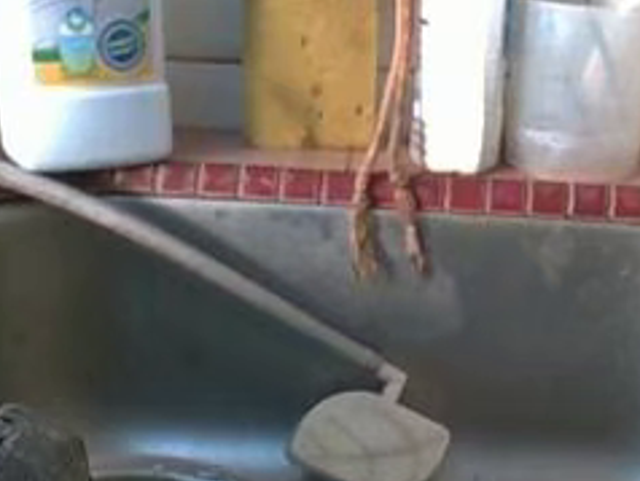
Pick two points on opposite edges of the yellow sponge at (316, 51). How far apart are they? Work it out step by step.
Real size ≈ 6.1 cm
Edge pixels: (246, 51), (375, 51)
Size in the image = 375 - 246 = 129 px
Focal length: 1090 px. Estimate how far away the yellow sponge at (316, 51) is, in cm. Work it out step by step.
Distance from the camera = focal length × real size / size in the image = 1090 × 6.1 / 129 = 51.5 cm
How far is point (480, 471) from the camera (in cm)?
52.5
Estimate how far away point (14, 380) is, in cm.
49.6
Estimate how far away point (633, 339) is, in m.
0.504
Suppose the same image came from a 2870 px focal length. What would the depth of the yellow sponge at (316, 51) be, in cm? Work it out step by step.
Distance from the camera = focal length × real size / size in the image = 2870 × 6.1 / 129 = 135.7 cm
